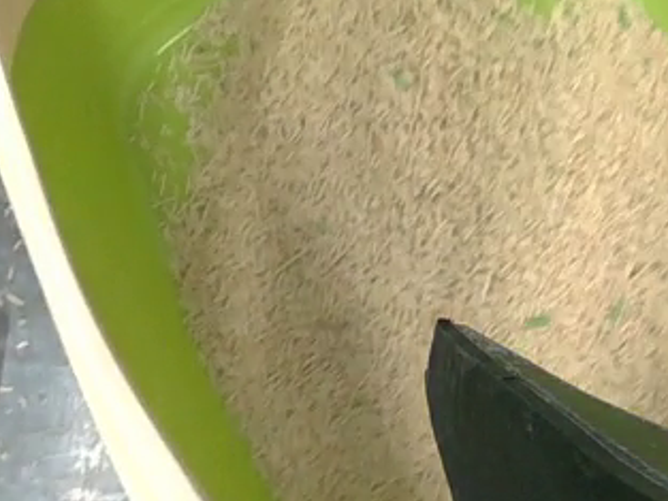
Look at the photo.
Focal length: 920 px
Operator: which of the spot at 600,438 and the spot at 312,450 does the camera see from farther away
Robot: The spot at 312,450.
Operator: Checking: how far is the spot at 440,305 from my camera right now?
Robot: 15.8 in.
Operator: How much distance separates the camera from the spot at 144,186?
Robot: 16.4 in.
Operator: How much distance separates the camera from the spot at 425,54?
Robot: 16.2 in.
Operator: What's the distance to the spot at 372,369 from the camera position?
Robot: 15.9 in.
